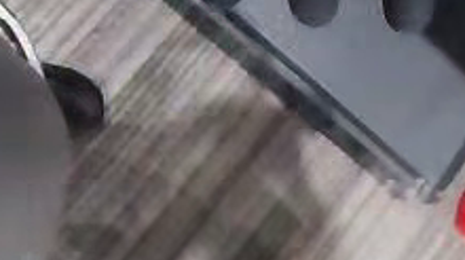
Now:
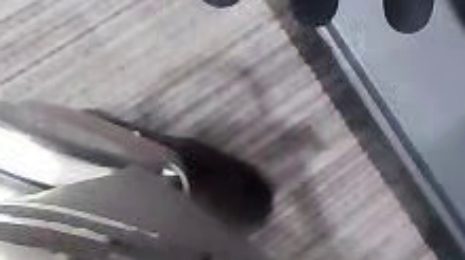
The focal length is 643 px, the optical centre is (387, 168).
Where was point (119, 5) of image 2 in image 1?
out of view
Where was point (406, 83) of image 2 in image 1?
out of view
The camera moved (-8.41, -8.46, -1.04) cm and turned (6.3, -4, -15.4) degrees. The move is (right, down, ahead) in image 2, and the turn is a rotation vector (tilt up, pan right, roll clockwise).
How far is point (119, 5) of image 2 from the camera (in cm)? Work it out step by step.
Same point in image 1: out of view, so can't triangulate
Depth ≈ 53.4 cm
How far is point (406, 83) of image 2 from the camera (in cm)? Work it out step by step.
Same point in image 1: out of view, so can't triangulate
Depth ≈ 48.7 cm
